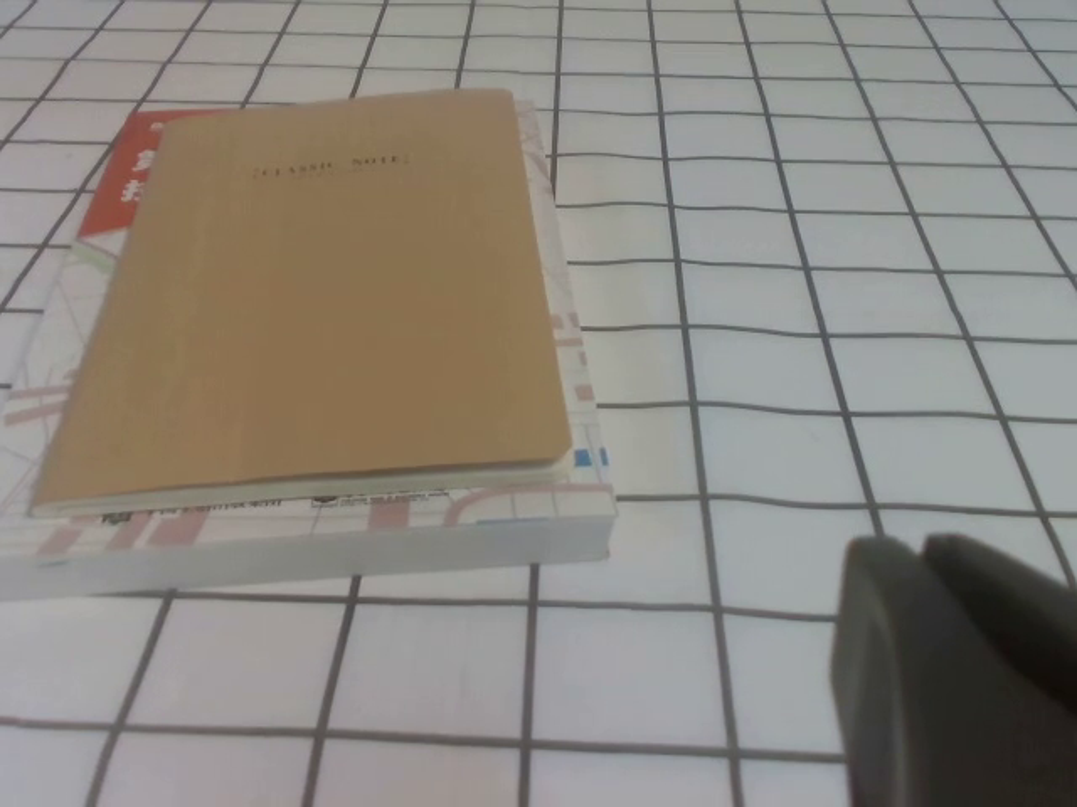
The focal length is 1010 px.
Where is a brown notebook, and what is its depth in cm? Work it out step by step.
Position in the image: (323, 327)
Endpoints: (101, 314), (542, 283)
Span in pixels = sqrt((542 - 101)^2 + (314 - 283)^2) = 442 px
True span ≈ 14.1 cm
Depth = focal length * true span / span in pixels = 1010 * 14.1 / 442 = 32.2 cm
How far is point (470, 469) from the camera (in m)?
0.273
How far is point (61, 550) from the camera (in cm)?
26.4
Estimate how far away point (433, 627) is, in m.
0.263
